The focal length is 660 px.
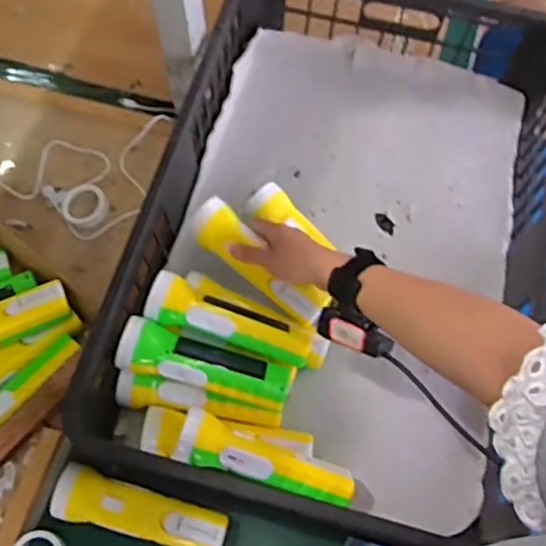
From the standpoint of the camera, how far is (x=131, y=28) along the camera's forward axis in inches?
35.32

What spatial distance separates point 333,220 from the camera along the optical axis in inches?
31.64

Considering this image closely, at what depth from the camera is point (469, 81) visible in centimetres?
88.1

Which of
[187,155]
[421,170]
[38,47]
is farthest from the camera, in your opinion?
[38,47]

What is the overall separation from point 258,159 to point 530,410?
21.30 inches

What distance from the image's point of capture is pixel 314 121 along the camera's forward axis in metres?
0.825

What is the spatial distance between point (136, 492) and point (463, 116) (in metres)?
0.601

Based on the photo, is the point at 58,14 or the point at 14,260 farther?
the point at 58,14

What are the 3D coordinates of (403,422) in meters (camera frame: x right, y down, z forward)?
(0.136, 0.156, 0.704)

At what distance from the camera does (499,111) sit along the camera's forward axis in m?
0.878

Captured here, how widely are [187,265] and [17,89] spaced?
0.370 m

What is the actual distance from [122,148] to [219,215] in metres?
0.205

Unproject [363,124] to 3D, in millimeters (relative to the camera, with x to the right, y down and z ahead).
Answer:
(114, -188, 829)

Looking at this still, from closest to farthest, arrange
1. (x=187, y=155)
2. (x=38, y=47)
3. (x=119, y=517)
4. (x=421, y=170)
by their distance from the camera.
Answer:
(x=119, y=517) → (x=187, y=155) → (x=421, y=170) → (x=38, y=47)

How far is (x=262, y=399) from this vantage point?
645mm

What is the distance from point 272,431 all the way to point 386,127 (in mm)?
405

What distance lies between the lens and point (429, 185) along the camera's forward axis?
0.818 m

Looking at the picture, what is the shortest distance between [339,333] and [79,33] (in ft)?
1.942

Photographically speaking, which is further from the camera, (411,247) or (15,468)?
(411,247)

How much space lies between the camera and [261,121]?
2.704 ft

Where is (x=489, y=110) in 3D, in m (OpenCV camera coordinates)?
(0.285, -0.215, 0.874)

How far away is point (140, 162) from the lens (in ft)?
2.679

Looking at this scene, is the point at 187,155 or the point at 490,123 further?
the point at 490,123
